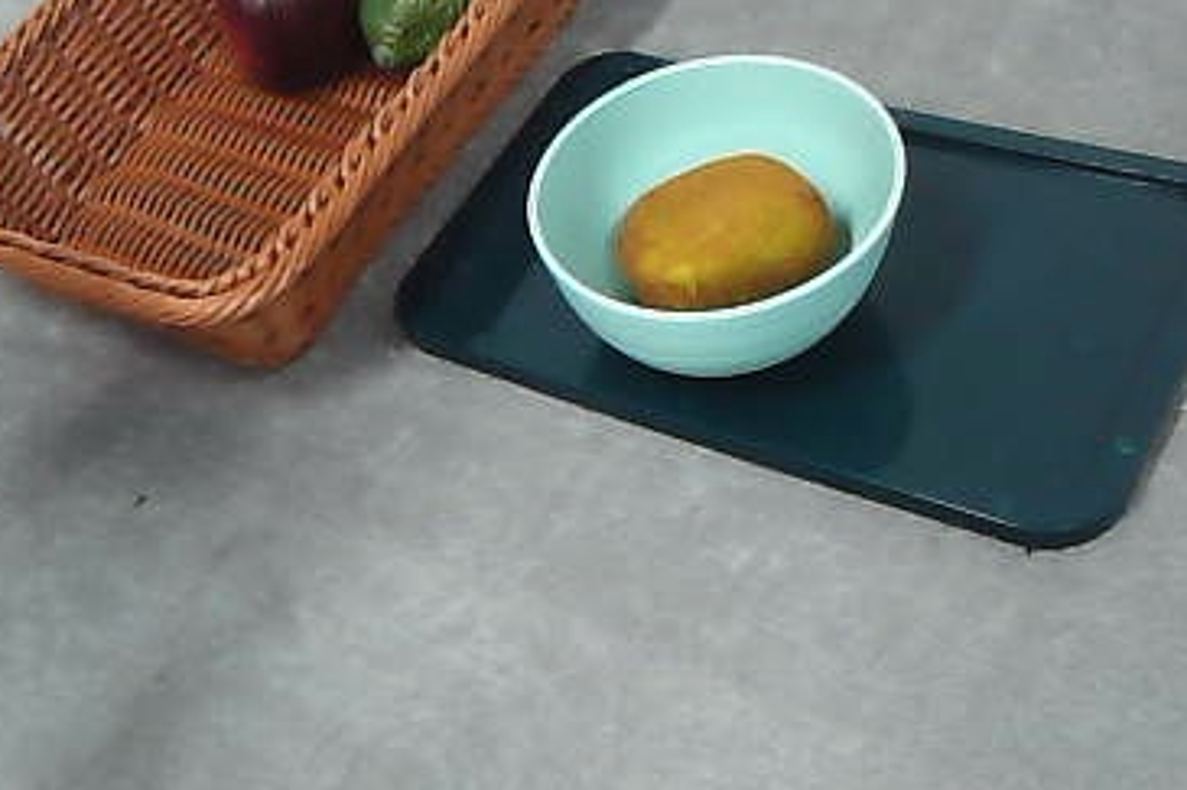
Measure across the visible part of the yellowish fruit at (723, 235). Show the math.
Real span ≈ 6.8 cm
Edge pixels: (623, 275), (822, 196)
Span in pixels = sqrt((822 - 623)^2 + (275 - 196)^2) = 214 px
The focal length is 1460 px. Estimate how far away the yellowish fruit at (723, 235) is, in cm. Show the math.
Depth = focal length * real span / span in pixels = 1460 * 6.8 / 214 = 46.4 cm
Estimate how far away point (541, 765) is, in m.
0.428
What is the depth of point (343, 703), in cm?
45.4
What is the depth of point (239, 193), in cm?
58.4
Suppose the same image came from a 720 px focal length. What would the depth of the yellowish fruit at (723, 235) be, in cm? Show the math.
Depth = focal length * real span / span in pixels = 720 * 6.8 / 214 = 22.9 cm
